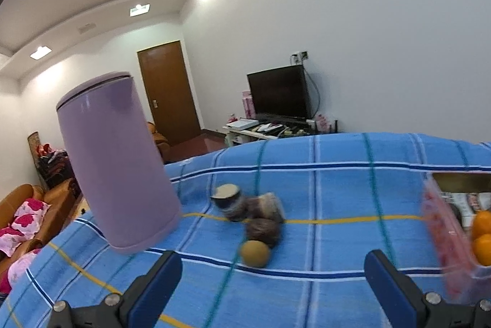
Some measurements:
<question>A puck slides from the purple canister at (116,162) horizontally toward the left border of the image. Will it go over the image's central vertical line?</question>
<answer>no</answer>
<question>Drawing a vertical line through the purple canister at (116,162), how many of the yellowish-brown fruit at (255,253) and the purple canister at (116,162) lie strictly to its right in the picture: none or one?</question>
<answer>one</answer>
